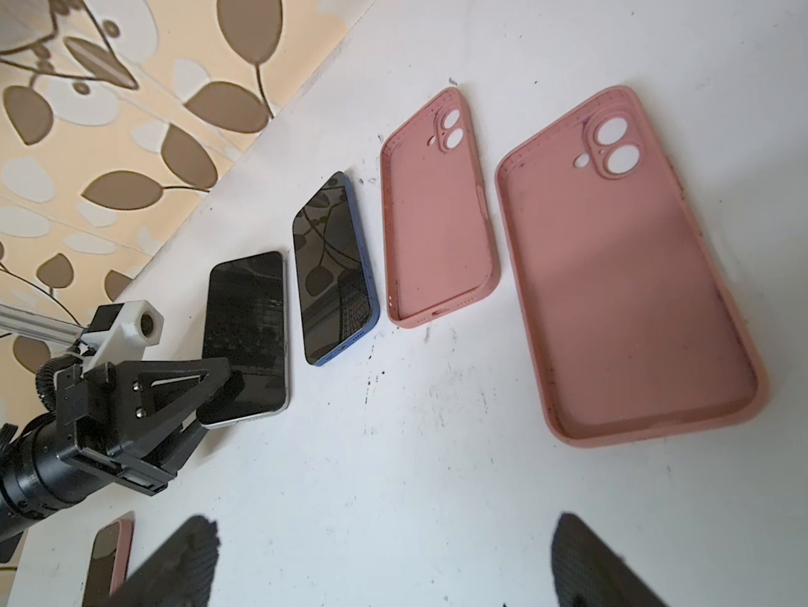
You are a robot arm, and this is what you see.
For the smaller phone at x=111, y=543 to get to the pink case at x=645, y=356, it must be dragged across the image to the right.
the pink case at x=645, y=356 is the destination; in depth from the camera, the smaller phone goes closer
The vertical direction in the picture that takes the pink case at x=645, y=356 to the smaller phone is down.
